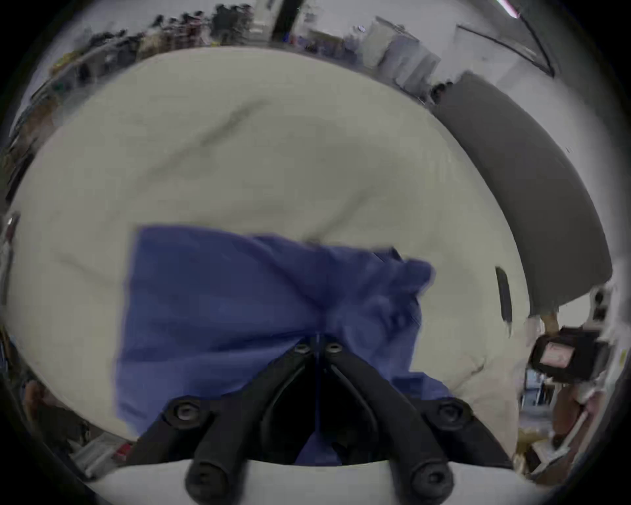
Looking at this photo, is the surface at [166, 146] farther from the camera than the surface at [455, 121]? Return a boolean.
False
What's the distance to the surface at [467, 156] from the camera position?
762 mm
